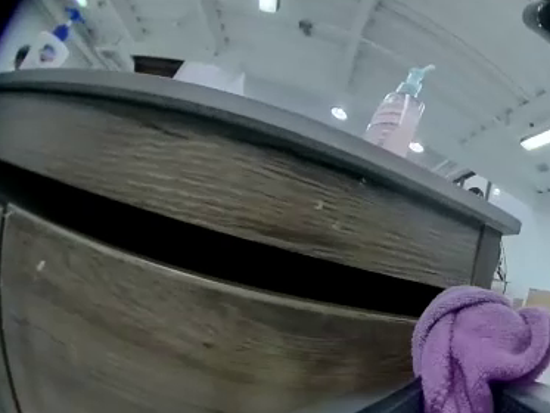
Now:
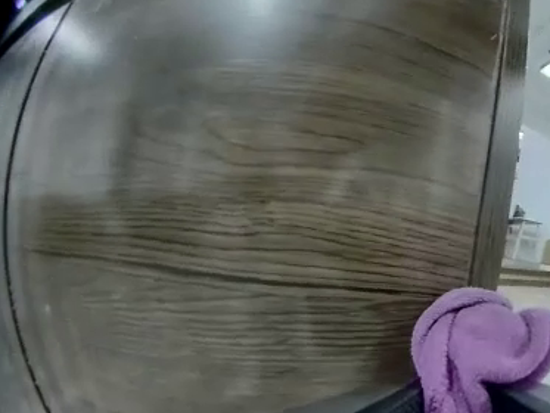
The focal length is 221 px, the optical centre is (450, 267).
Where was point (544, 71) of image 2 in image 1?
[524, 144]
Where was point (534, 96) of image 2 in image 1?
[512, 165]
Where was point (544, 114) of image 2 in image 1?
[520, 180]
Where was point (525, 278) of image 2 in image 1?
hidden
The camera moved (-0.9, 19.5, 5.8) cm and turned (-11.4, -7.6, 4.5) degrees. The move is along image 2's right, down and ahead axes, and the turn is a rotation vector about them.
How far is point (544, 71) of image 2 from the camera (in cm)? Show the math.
Match in image 1: (524, 144)
Lens distortion: too large to triangulate
Estimated depth: about 193.2 cm
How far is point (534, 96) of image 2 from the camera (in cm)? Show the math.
Match in image 1: (512, 165)
Lens distortion: too large to triangulate
Estimated depth: about 286.2 cm
